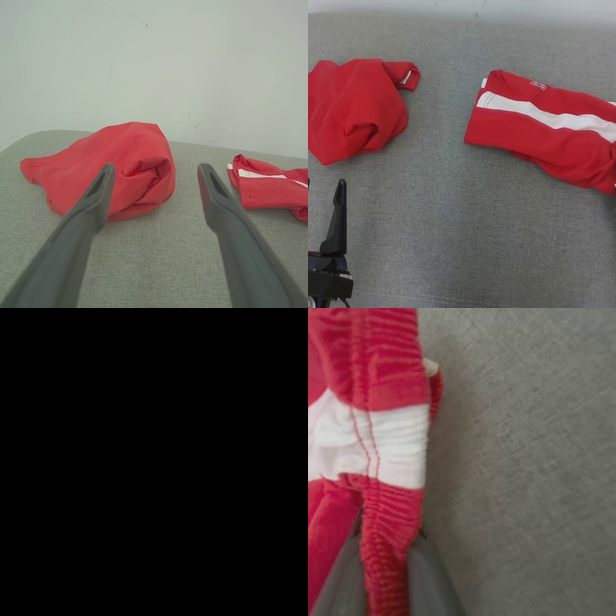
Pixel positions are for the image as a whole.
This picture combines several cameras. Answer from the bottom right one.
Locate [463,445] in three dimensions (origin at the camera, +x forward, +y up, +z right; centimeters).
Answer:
(9.0, 0.6, 0.0)

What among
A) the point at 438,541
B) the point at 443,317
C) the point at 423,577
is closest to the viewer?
the point at 423,577

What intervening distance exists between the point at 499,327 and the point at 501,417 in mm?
33

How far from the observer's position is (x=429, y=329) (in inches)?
4.34

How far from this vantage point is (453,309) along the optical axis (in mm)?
107

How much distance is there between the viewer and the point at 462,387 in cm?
9.6

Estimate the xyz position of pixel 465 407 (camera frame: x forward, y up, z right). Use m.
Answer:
(0.093, 0.019, 0.001)

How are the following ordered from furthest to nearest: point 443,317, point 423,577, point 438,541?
point 443,317 → point 438,541 → point 423,577

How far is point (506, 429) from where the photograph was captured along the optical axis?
0.280 ft

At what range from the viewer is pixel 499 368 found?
91 mm

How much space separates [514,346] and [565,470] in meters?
0.04

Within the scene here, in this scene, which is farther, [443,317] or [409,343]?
[443,317]

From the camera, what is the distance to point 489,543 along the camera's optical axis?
79 mm

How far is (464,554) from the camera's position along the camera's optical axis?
0.08 m

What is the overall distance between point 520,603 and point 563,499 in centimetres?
3.0

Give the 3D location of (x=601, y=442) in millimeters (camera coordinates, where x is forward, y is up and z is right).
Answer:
(75, 5, 34)

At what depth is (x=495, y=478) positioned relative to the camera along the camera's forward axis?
83 millimetres

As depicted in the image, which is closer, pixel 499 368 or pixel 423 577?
pixel 423 577

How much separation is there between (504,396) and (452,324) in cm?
4.2

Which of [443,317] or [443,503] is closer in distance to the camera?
[443,503]

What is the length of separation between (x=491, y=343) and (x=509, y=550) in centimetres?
6.9

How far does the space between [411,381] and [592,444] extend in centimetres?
5.2

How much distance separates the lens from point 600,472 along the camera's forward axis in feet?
0.24
